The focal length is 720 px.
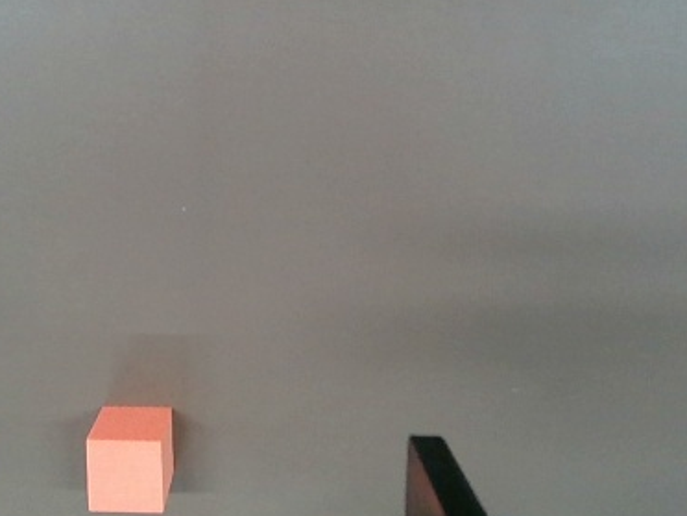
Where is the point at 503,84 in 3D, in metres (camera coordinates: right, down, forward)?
(0.124, -0.137, 0.571)

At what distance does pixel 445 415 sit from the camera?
0.642m

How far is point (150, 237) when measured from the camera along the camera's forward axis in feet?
1.878

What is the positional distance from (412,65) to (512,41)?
7.9cm

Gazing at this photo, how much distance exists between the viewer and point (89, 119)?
1.776 feet

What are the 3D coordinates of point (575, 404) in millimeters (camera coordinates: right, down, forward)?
(194, 122, 651)

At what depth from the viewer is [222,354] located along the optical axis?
60.6cm

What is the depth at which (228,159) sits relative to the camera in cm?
56.3

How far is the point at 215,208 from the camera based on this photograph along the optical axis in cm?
57.2

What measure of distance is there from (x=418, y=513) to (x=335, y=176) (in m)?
0.443

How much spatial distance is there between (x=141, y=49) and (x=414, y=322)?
0.315 m

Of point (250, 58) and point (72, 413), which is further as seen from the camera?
point (72, 413)

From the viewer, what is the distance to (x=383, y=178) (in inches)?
22.86

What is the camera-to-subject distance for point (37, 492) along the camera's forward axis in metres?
0.623

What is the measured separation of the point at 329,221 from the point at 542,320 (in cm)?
19.8

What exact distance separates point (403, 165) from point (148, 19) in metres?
0.232

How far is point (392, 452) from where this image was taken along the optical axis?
0.647 metres

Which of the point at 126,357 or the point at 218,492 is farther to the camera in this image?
the point at 218,492

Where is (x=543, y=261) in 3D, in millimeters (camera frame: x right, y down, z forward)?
(162, 1, 614)

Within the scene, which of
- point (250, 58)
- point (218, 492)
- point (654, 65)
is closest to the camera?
point (250, 58)

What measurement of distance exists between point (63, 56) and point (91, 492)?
0.348 meters

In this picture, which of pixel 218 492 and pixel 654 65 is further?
pixel 218 492

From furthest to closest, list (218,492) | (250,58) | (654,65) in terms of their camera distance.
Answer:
1. (218,492)
2. (654,65)
3. (250,58)
